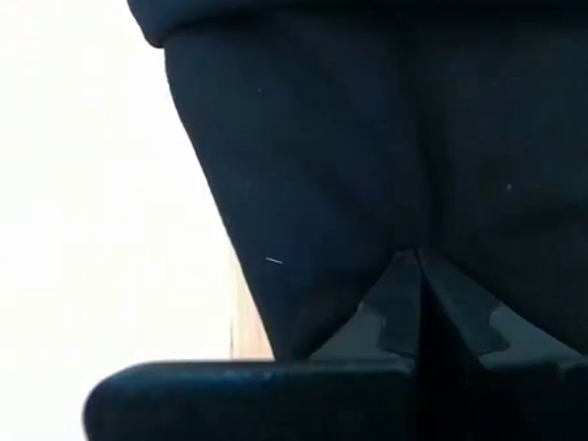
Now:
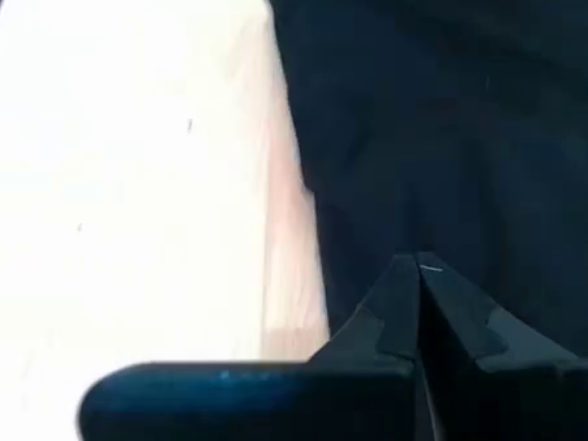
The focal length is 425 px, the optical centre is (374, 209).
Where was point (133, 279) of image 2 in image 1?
[90, 182]
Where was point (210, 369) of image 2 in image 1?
on the gripper
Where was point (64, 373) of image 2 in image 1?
[18, 298]
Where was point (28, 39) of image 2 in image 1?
out of view
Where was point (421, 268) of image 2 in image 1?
on the gripper
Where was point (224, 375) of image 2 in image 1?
on the gripper
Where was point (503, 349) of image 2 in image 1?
on the gripper
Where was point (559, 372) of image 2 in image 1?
on the gripper
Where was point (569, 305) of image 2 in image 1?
out of view
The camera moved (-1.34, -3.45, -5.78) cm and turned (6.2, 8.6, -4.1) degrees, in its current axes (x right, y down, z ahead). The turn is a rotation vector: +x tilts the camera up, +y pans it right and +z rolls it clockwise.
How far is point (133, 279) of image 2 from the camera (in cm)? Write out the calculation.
Same point in image 1: (90, 182)
Lens distortion: small
Corrected for the turn = (90, 182) rotated by (-6.2, -8.6, 4.1) degrees = (-11, 202)
Parallax in x = -11 - 133 = -144 px
Pixels from centre = -11 - 374 = -385 px
Depth = (focal length · move right - pixels from centre · move ahead) / parallax = (425 · (-1.34) - (-385) · (-5.78)) / (-144) = (-569.5 - 2225.3) / (-144) = -2794.8 / (-144) = 19.4 cm
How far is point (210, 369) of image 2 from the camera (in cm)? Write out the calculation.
Same point in image 1: it moves with the camera, so can't triangulate
Estimated depth ≈ 3.5 cm
